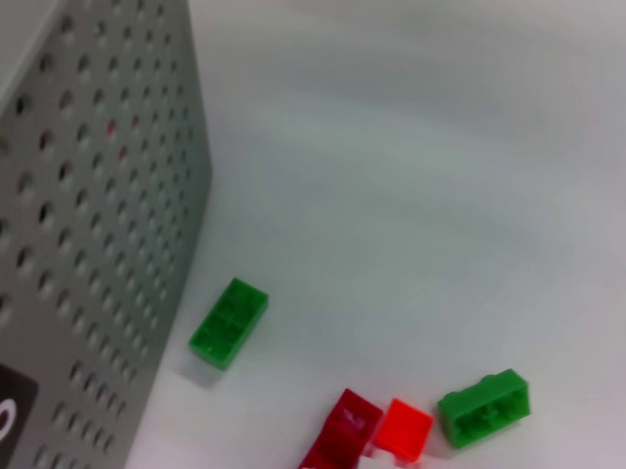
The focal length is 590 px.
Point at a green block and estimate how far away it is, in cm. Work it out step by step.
Location: (227, 320)
Opposite edges: (204, 360), (253, 287)
Size in the image = √((253 - 204)² + (360 - 287)²) = 88 px
Physical size ≈ 3.3 cm
Depth = focal length · physical size / size in the image = 590 · 3.3 / 88 = 22.1 cm
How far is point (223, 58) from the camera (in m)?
0.299
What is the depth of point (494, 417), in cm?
21.2
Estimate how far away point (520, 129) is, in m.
0.282
